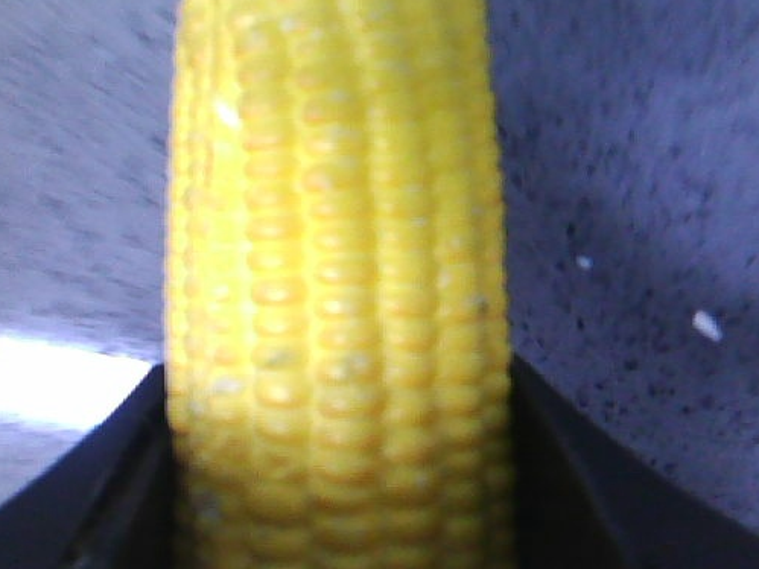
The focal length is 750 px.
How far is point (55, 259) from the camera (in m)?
0.183
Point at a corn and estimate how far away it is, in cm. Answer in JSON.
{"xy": [336, 326], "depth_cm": 8.0}
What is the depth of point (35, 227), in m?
0.184
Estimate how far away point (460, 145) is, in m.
0.087
